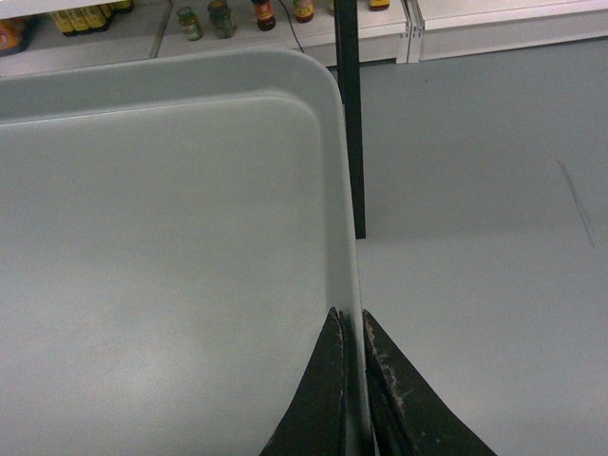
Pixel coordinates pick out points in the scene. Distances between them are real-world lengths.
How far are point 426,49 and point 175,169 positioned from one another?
149.8 cm

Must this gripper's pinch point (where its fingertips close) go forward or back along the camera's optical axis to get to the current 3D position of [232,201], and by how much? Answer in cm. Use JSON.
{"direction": "forward", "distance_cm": 2.4}

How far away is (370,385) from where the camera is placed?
80mm

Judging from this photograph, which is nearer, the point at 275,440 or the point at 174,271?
the point at 275,440

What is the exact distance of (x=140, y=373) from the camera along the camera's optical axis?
106 mm

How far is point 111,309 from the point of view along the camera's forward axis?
116mm

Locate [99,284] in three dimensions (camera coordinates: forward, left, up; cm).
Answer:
(11.9, 6.7, -1.6)

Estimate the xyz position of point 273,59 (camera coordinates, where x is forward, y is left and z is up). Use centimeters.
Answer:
(13.4, 1.3, 6.2)

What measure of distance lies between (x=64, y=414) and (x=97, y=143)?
0.307 feet

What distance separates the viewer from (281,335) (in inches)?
4.20

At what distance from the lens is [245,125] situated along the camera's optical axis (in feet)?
0.461

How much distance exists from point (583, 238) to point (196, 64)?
1148 mm

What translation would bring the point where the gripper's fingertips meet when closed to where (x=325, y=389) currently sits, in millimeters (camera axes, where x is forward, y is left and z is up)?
(-32, 6, -5)

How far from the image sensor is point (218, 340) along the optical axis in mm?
106

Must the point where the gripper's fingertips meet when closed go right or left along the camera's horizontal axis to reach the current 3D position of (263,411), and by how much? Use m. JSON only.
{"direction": "left", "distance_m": 0.021}

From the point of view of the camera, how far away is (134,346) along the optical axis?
109 mm

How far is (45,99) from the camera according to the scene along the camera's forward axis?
0.150 meters

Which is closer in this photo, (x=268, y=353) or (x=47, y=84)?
(x=268, y=353)

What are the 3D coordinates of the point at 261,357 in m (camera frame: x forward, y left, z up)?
(0.105, 0.014, -0.034)

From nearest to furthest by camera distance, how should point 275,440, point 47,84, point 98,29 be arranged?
point 275,440
point 47,84
point 98,29

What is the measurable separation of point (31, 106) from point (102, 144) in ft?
0.128

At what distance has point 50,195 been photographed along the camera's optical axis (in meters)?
0.135

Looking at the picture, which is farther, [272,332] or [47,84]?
[47,84]

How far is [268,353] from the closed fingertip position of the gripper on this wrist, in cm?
2.4

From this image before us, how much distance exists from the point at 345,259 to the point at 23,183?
12.7cm

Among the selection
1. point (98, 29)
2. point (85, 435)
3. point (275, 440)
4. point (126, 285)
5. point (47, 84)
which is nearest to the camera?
point (275, 440)

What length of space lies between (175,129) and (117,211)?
0.126 ft
